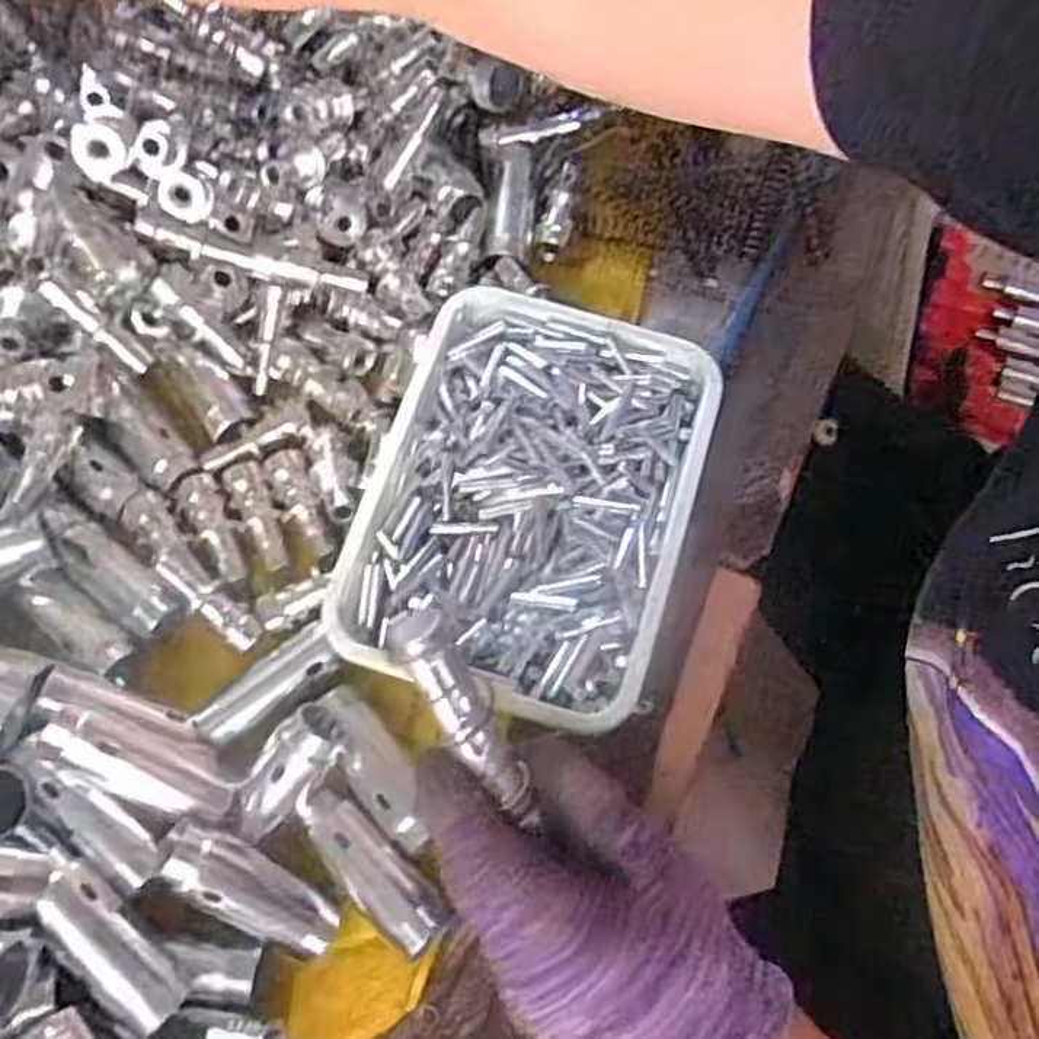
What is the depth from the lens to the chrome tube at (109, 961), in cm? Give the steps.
Opposite edges: (49, 875), (173, 1015)
True size across the view ≈ 6.4 cm
Apparent size = √((173 − 49)² + (1015 − 875)²) = 187 px
Focal length ≈ 930 px
Depth = focal length × true size / apparent size = 930 × 6.4 / 187 = 31.8 cm
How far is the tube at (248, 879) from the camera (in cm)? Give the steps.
Opposite edges: (161, 843), (336, 935)
True size across the view ≈ 7.2 cm
Apparent size = √((336 − 161)² + (935 − 843)²) = 198 px
Depth = focal length × true size / apparent size = 930 × 7.2 / 198 = 33.8 cm
